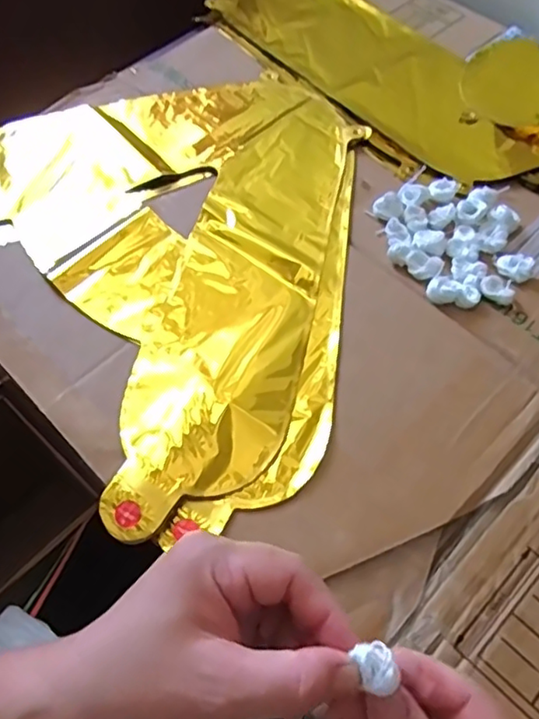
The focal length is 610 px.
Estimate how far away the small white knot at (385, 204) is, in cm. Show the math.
Opposite edges: (371, 207), (403, 207)
Physical size ≈ 2.4 cm
Apparent size = 403 - 371 = 32 px
Depth = focal length * physical size / apparent size = 610 * 2.4 / 32 = 45.8 cm
